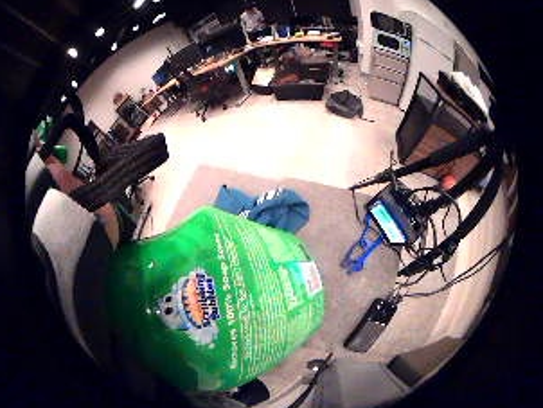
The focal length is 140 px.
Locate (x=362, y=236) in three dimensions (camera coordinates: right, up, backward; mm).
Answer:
(221, -83, -291)

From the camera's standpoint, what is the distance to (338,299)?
0.875 feet

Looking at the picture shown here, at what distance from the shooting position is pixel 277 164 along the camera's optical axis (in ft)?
3.659

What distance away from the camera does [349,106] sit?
1.078 meters

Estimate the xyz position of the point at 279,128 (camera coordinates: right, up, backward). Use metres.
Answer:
(0.086, 0.788, -1.288)

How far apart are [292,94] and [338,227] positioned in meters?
1.761

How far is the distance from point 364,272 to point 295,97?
1.892 m

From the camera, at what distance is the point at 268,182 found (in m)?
0.426

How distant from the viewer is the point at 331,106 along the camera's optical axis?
1171 mm

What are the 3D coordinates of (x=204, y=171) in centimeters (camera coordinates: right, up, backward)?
(-28.5, 13.3, -52.4)

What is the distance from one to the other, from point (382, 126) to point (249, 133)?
4.742 feet

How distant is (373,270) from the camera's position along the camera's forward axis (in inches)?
10.52

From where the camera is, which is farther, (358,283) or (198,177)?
(198,177)

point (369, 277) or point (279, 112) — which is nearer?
point (369, 277)

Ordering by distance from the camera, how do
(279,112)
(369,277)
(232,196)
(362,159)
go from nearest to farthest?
(369,277) < (232,196) < (362,159) < (279,112)

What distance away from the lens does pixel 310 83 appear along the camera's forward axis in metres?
1.155

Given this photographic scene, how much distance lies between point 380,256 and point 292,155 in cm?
101.2

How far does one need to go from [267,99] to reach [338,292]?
7.265 ft

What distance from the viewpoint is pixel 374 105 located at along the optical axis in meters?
1.120

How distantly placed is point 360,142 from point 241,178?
44.77 inches

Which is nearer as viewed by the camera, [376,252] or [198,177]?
[376,252]

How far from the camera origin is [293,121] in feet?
4.210

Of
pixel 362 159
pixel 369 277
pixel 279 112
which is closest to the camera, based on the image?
pixel 369 277
